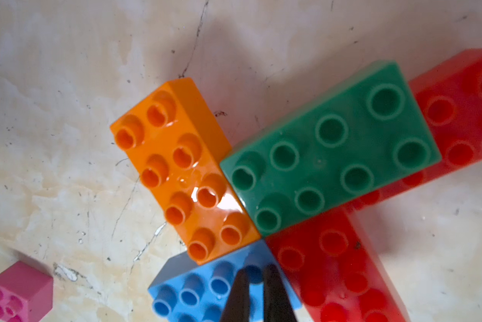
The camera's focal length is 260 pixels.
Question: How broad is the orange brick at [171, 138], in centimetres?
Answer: 3.4 cm

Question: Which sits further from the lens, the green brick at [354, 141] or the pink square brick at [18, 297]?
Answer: The pink square brick

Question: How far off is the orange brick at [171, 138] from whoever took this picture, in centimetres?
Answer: 9.4 cm

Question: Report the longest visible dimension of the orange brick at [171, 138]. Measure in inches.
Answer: 2.4 in

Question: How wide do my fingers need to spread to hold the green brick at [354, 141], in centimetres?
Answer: 3.2 cm

